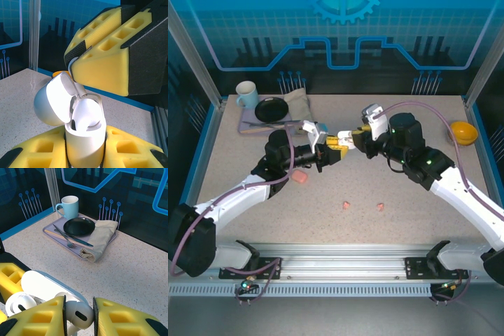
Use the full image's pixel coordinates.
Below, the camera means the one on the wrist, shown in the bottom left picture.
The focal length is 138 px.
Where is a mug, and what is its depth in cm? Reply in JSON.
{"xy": [70, 206], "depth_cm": 64.8}
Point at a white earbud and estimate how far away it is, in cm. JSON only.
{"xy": [78, 315], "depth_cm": 8.2}
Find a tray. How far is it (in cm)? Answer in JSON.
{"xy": [47, 228], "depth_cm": 68.1}
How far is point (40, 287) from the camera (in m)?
0.106
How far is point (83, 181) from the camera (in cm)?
63.7
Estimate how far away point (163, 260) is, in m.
0.513
